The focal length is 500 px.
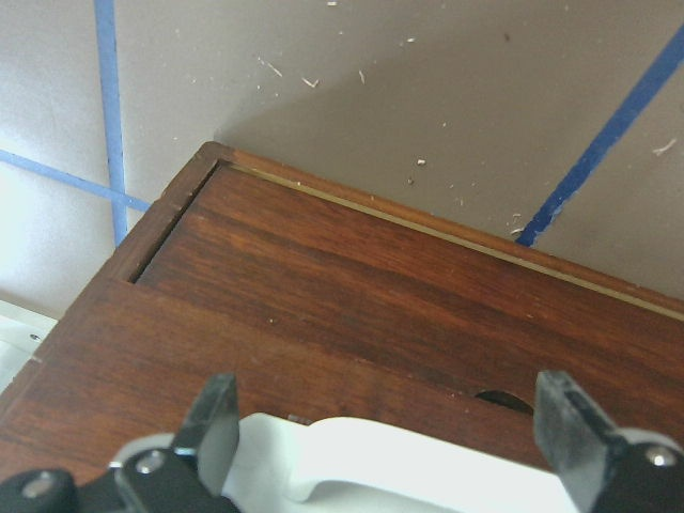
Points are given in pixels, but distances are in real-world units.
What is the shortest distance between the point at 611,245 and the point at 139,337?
0.231 m

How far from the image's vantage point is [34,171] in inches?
12.69

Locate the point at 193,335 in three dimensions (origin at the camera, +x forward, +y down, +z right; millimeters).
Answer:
(182, 29, -57)

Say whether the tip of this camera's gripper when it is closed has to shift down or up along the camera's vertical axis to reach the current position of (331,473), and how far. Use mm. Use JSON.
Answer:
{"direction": "down", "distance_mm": 36}

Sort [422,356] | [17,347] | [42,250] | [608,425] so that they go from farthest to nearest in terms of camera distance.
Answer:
[17,347] → [42,250] → [422,356] → [608,425]

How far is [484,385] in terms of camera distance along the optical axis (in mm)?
214

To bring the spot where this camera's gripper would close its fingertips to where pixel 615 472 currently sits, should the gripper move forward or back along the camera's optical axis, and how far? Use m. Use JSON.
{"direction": "back", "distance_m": 0.070}

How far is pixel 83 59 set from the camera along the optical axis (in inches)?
10.09

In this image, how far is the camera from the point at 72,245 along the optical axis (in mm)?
369

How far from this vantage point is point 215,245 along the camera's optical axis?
0.226m

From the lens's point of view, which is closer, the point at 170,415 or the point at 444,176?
the point at 170,415

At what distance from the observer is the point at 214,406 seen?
0.403ft

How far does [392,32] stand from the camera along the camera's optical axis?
213 mm

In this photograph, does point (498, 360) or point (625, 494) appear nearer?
point (625, 494)

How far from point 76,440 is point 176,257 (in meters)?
0.085

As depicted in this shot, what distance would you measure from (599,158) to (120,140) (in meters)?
0.256

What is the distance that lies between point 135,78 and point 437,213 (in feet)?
0.571

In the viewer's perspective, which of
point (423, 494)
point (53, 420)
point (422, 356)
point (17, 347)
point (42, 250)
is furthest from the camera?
point (17, 347)

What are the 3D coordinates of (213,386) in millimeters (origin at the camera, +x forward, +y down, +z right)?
(134, 35, -37)

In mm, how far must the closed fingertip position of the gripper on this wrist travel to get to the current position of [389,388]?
28

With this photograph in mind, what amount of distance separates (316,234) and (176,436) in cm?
14.7

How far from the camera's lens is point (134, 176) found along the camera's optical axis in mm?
307

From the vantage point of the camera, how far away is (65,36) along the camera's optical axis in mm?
250

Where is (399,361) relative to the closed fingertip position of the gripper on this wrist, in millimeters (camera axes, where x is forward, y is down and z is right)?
(52, 6, 9)

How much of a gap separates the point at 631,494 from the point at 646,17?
0.181m

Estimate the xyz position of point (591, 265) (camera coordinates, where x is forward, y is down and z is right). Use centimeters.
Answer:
(27.4, 0.6, 13.3)

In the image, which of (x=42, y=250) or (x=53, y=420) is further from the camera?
(x=42, y=250)
